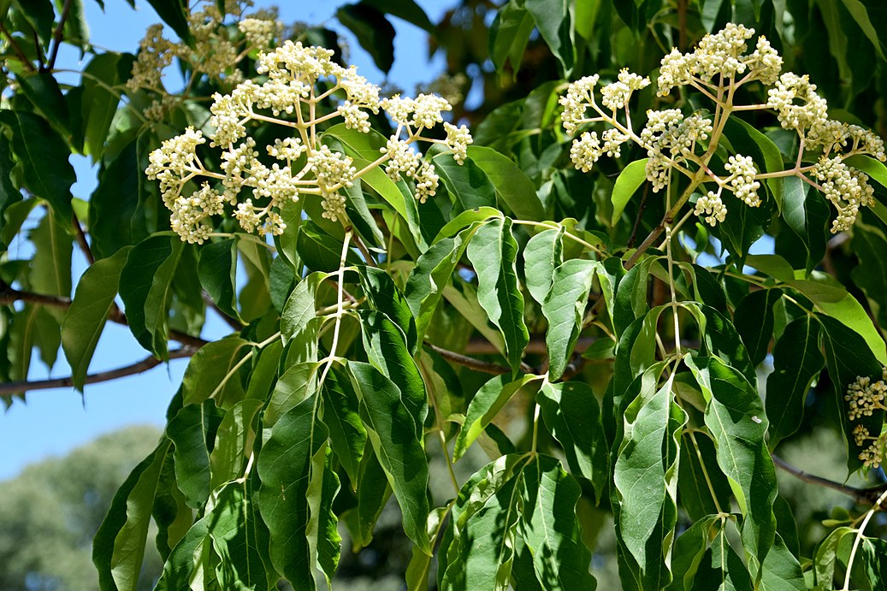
What's the depth to the green leaflet located at (x=741, y=447)? around 70.7 cm
larger object among the green leaflet located at (x=741, y=447) and the cluster of unopened buds located at (x=707, y=125)? the cluster of unopened buds
Next, the distance between the cluster of unopened buds located at (x=707, y=125) and the green leaflet located at (x=741, y=447). around 15.9 cm
